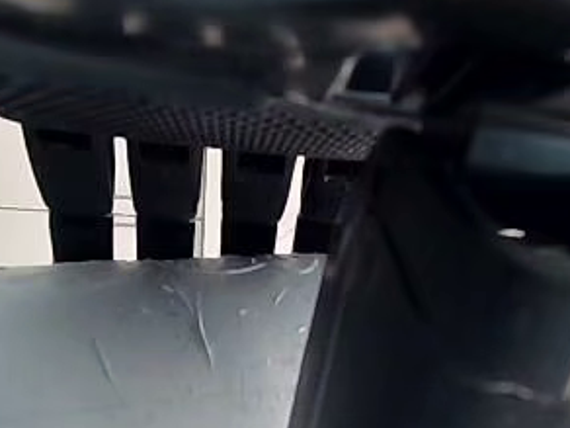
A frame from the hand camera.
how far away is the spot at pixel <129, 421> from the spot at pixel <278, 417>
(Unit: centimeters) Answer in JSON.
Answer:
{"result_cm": 2.4}
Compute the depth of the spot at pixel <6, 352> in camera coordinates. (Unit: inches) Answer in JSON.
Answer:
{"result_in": 3.7}
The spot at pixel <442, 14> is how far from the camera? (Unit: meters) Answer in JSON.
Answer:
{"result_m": 0.052}
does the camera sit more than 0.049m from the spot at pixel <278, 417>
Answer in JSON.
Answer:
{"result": true}
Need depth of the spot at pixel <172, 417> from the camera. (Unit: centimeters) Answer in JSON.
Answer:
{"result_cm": 9.4}
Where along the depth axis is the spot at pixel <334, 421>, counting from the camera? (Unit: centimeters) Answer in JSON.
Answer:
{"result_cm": 5.9}
